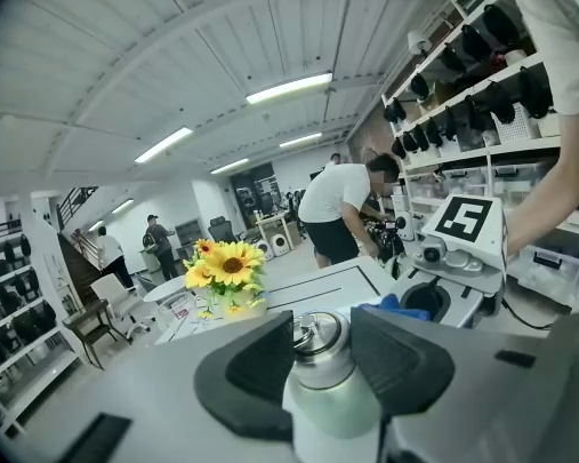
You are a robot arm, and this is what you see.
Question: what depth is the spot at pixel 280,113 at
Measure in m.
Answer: Seen from the camera, the spot at pixel 280,113 lies at a depth of 3.259 m.

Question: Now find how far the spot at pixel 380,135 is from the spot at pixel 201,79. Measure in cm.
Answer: From the spot at pixel 201,79 to the spot at pixel 380,135 it is 354.4 cm.

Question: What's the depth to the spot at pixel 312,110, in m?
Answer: From where the picture was taken, the spot at pixel 312,110 is about 3.412 m away.

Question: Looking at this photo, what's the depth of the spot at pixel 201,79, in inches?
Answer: The camera sees the spot at pixel 201,79 at a depth of 66.5 in.

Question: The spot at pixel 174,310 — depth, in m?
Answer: The spot at pixel 174,310 lies at roughly 0.294 m from the camera.

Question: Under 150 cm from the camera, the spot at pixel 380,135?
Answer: No

